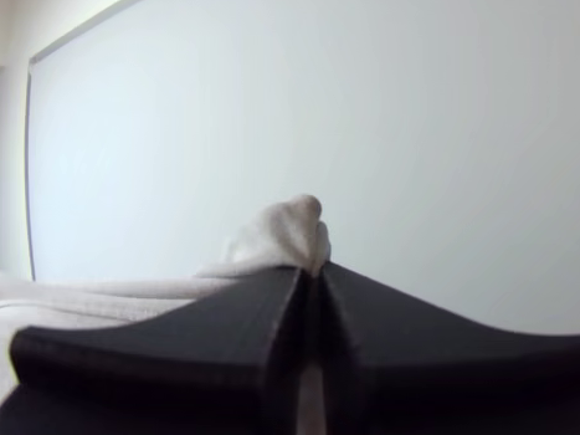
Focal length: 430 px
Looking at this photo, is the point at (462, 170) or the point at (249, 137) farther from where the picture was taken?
The point at (249, 137).
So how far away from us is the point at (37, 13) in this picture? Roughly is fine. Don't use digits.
One hundred twenty centimetres.
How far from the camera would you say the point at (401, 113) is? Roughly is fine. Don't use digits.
Sixty-six centimetres.
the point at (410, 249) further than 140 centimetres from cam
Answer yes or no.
No.
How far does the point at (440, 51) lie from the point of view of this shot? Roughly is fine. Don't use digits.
Sixty-three centimetres.
